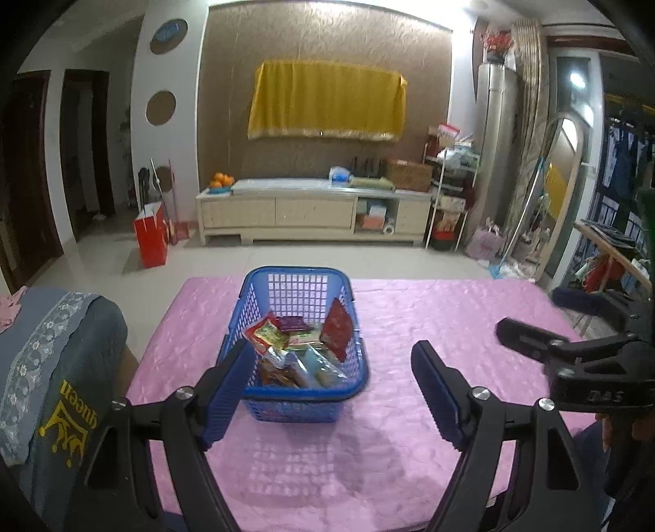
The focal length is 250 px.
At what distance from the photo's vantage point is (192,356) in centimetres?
40.5

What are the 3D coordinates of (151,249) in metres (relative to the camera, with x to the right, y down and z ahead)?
(-1.193, -0.169, 1.352)

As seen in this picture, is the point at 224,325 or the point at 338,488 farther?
the point at 224,325

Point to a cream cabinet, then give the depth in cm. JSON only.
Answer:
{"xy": [315, 213], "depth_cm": 170.7}

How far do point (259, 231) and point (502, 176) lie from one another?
6.553 feet

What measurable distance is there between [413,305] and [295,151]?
1.653 m

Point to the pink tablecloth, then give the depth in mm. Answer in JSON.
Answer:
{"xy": [430, 327], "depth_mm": 526}

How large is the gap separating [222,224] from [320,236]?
2.346ft

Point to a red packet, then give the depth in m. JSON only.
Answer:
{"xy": [338, 330], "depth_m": 0.363}

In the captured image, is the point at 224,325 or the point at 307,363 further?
the point at 224,325

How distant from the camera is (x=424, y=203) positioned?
1.758 m

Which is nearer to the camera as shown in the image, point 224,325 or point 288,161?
point 224,325

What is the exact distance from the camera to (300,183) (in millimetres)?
1714

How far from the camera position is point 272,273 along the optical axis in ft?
1.487

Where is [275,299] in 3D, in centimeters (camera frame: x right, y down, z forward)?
(-10.9, 4.8, 47.8)

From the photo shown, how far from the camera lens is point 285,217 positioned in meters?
1.696

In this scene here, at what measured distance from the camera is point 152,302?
113.5 cm

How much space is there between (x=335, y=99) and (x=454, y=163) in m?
0.997

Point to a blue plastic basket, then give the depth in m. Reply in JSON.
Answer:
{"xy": [297, 282], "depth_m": 0.467}

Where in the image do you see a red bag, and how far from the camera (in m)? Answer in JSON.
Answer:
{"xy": [152, 240], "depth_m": 1.324}

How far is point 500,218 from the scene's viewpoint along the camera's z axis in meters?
1.818

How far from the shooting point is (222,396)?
0.078 meters

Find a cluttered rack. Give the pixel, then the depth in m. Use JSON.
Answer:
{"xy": [450, 197], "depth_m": 1.687}
